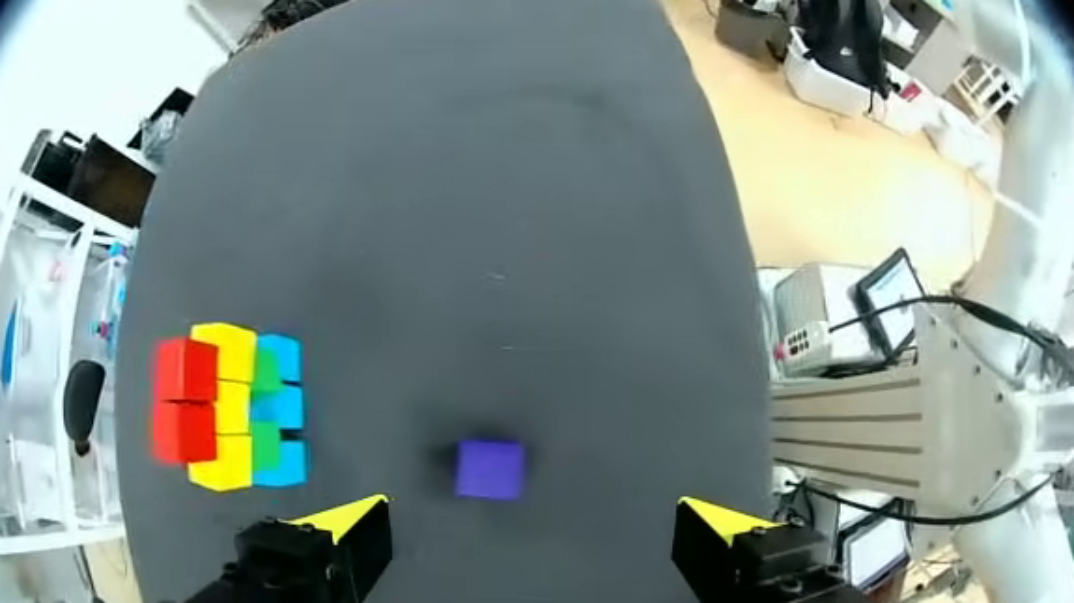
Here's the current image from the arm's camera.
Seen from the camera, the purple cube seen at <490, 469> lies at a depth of 20 centimeters.
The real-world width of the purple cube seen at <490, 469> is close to 4 centimeters.
